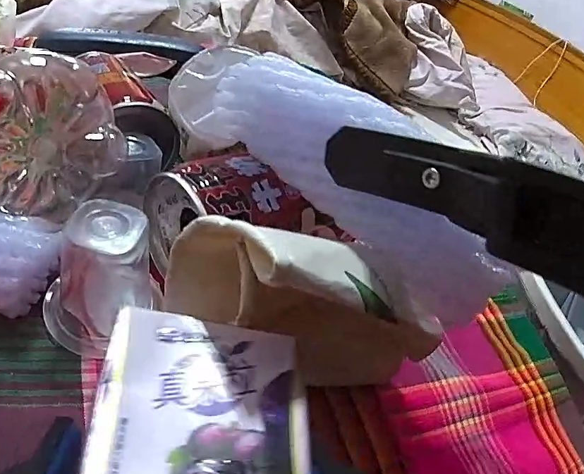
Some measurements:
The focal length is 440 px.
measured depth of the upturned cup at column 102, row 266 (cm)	12.6
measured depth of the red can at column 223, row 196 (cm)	14.1
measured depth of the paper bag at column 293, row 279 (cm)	10.0
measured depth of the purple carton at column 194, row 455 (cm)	8.1
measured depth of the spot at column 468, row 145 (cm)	96.1
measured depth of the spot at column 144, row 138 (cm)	16.5
